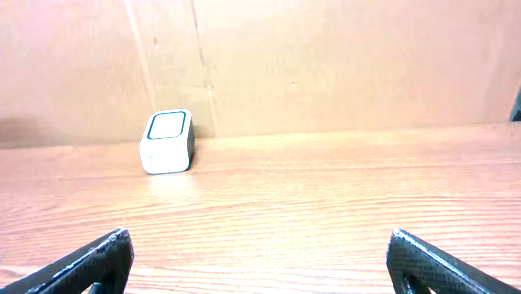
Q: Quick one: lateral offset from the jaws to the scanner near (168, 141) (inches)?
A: left 6.7 inches
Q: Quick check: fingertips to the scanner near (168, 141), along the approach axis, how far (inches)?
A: 15.1 inches
